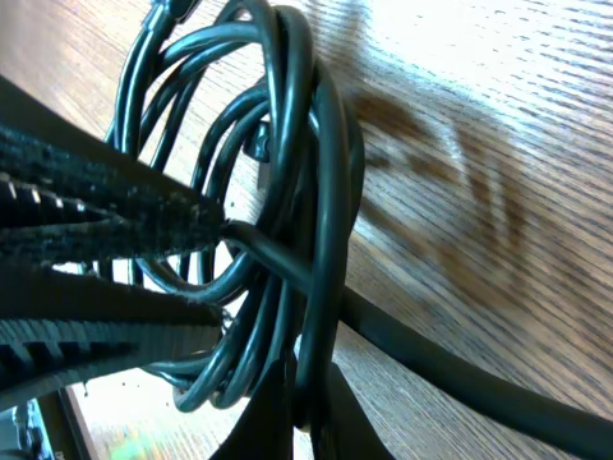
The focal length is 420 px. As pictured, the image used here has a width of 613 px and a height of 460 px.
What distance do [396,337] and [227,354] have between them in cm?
4.9

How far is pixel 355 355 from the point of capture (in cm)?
14.7

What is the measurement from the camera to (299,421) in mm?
76

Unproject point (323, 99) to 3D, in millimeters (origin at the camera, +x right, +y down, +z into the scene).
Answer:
(3, -26, 83)

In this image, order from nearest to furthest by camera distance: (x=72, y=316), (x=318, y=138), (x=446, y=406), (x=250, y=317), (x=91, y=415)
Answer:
(x=72, y=316) → (x=318, y=138) → (x=250, y=317) → (x=446, y=406) → (x=91, y=415)

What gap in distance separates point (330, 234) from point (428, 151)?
0.206 ft

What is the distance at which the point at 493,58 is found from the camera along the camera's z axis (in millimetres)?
108

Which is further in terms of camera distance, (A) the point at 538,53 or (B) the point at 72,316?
(A) the point at 538,53

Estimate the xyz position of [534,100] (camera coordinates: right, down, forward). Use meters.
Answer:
(0.056, -0.032, 0.102)

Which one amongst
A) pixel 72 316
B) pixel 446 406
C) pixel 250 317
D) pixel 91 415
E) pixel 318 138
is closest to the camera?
pixel 72 316

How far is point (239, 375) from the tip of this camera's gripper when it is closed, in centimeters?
2.0

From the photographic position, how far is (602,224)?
3.67 inches

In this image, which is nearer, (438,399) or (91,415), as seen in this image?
(438,399)

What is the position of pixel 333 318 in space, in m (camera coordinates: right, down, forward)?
(0.005, 0.016, 0.076)

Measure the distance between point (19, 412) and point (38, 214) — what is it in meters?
0.461

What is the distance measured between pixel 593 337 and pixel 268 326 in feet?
0.250

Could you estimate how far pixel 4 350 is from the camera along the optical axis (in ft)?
0.244

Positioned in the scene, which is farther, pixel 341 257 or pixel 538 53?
pixel 538 53

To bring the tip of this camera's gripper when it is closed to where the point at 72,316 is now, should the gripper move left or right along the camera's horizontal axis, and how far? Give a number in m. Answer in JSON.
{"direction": "left", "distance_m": 0.034}

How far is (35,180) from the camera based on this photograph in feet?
0.246

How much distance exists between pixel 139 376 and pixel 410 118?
0.255 m

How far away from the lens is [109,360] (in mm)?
75

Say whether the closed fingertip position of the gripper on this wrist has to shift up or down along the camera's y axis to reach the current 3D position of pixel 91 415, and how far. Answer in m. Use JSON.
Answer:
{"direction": "down", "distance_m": 0.133}

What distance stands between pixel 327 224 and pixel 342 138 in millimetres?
17

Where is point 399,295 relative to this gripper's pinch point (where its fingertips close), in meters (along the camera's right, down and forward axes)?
(0.030, -0.014, 0.038)

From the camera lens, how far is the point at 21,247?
0.092 metres

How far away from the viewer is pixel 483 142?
11.1cm
